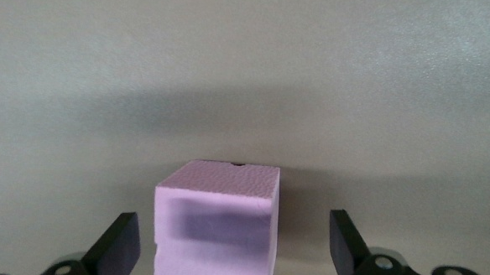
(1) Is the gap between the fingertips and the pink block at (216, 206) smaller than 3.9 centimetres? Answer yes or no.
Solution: yes
